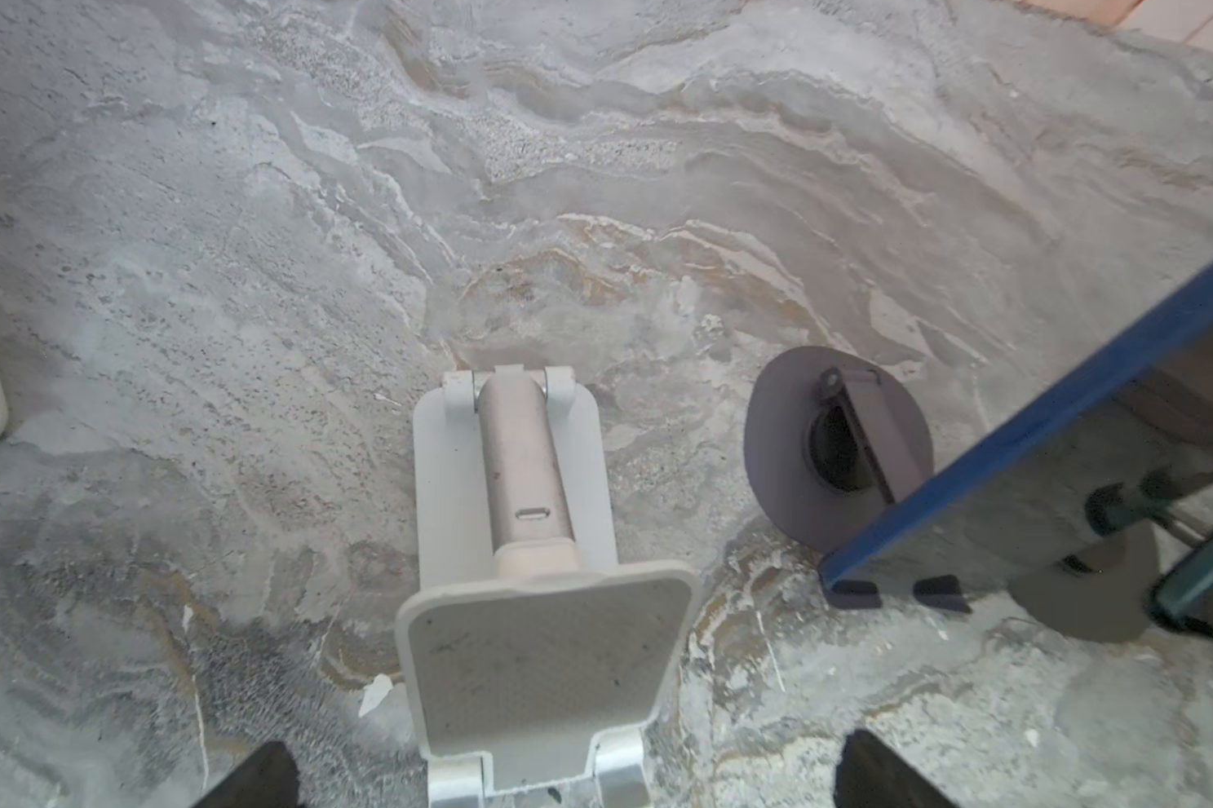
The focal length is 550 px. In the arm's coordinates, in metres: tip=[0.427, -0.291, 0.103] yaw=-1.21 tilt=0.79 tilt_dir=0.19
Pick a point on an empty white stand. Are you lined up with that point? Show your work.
Empty white stand: at (537, 627)
Where the gripper would land, going straight down: (528, 731)
Gap right in the picture: about -0.002 m
Gap up in the picture: about 0.022 m
Picture right, in the arm's axes = (cos(yaw), sin(yaw)) = (cos(-1.21), sin(-1.21)) = (0.353, -0.936)
Picture up, in the arm's axes = (-sin(yaw), cos(yaw)) = (0.936, 0.353)
Move = gap right * picture right + gap up * picture up = -0.002 * (0.353, -0.936) + 0.022 * (0.936, 0.353) = (0.020, 0.010) m
Target = tip + move = (0.427, -0.291) + (0.020, 0.010) = (0.447, -0.281) m
Distance to move = sqrt(0.020^2 + 0.010^2) = 0.022 m
Lined up (within 0.02 m)? 0.022 >= 0.02, so no
